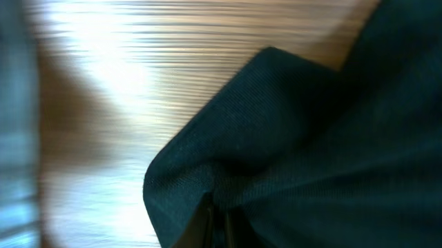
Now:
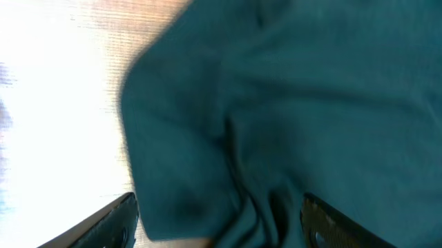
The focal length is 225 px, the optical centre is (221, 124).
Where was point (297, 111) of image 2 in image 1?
out of view
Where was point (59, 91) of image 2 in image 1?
[162, 142]
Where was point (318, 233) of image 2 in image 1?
on the gripper
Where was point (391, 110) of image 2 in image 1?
out of view
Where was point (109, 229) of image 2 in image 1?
on the gripper
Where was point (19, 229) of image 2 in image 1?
out of view
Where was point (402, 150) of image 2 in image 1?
out of view
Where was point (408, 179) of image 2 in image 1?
out of view
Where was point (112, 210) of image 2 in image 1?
on the gripper
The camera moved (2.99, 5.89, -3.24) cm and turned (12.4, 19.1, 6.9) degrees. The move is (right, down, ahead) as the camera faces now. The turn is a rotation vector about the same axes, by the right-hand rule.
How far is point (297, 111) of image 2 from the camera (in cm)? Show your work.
In image 1: out of view, so can't triangulate
Estimated depth ≈ 17.9 cm
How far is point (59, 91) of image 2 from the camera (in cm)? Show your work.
In image 1: (162, 142)
Lens distortion: small
Corrected for the turn = (162, 142) rotated by (-12.4, -19.1, -6.9) degrees = (71, 214)
Parallax in y = 214 - 91 = 123 px
Pixels from centre = 214 - 124 = 90 px
Depth = (focal length × move down - pixels from centre × move ahead) / parallax = (225 × 5.89 - 90 × (-3.24)) / 123 = (1325.25 - (-291.6)) / 123 = 1616.85 / 123 = 13.1 cm
